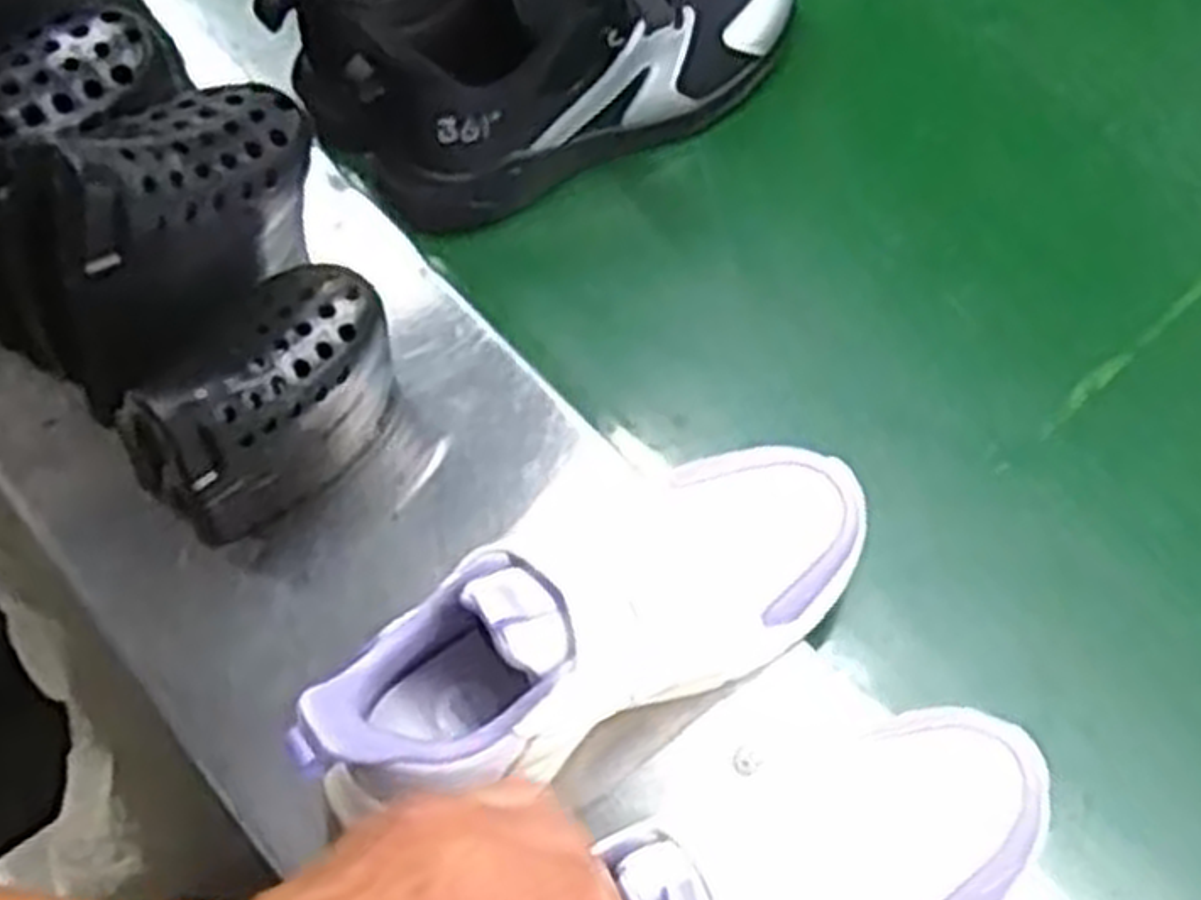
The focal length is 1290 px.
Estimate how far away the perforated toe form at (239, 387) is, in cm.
59.5
